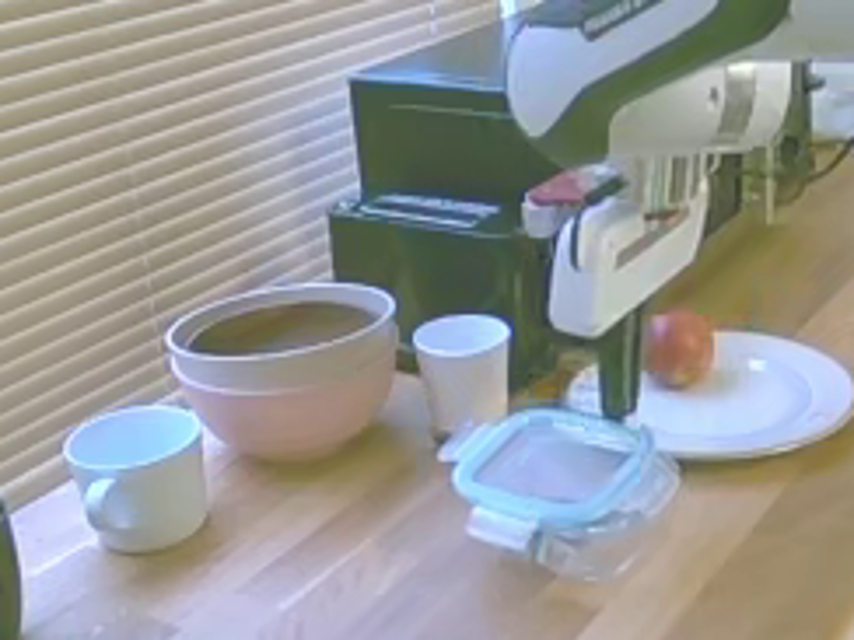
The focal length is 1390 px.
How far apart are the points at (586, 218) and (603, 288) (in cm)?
4.8
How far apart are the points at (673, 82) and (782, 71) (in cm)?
12.7
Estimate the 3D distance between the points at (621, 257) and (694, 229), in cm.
13.1
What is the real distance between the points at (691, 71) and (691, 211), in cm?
33.3
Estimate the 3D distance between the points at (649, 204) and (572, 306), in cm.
8.9
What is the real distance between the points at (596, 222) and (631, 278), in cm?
6.4
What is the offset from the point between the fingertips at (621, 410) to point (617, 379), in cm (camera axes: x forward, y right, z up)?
-2.5, -0.4, 2.3
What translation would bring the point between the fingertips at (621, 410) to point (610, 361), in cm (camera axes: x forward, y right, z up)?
-3.0, -1.0, 3.6
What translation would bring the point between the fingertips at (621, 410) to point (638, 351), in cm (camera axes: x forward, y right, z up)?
-2.6, 1.1, 4.4
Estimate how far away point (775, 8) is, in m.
0.648
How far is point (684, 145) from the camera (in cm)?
83.2
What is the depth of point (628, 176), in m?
0.927
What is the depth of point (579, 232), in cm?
89.8
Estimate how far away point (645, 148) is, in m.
0.822
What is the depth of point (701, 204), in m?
1.043
